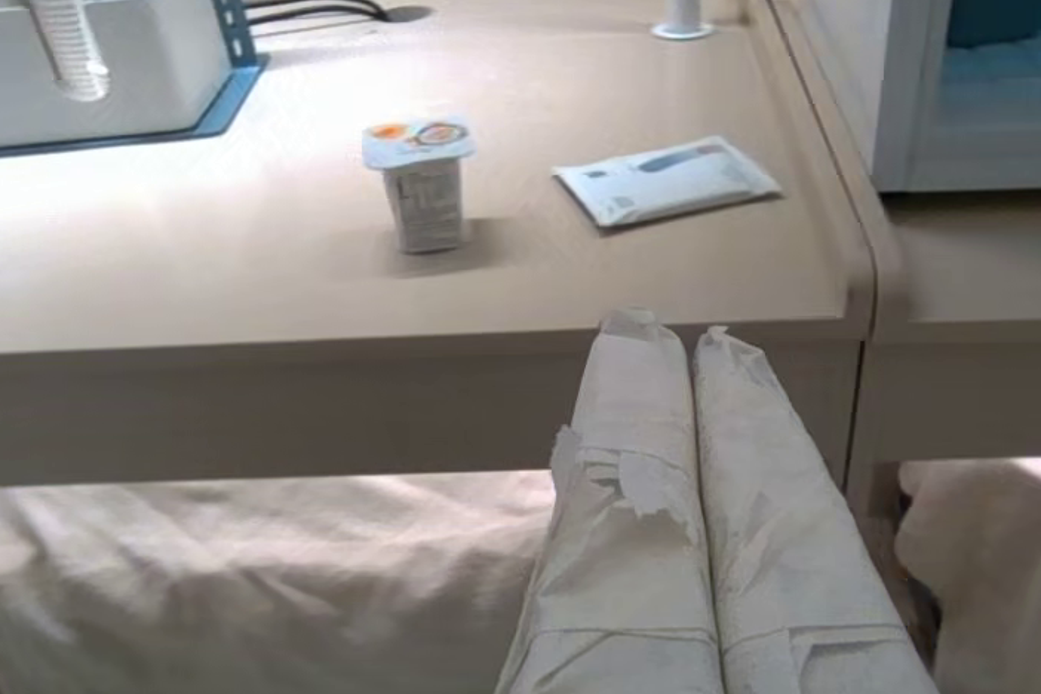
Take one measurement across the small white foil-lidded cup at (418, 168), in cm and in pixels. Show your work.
Physical span ≈ 7.8 cm
Edge pixels: (418, 120), (418, 252)
Apparent span = 252 − 120 = 132 px
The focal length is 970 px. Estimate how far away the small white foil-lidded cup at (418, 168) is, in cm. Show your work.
Depth = focal length × physical span / apparent span = 970 × 7.8 / 132 = 57.3 cm
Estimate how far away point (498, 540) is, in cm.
81.2
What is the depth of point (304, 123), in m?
0.768
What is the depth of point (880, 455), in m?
0.572
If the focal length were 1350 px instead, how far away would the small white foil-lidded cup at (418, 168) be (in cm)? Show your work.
Depth = focal length × physical span / apparent span = 1350 × 7.8 / 132 = 79.8 cm
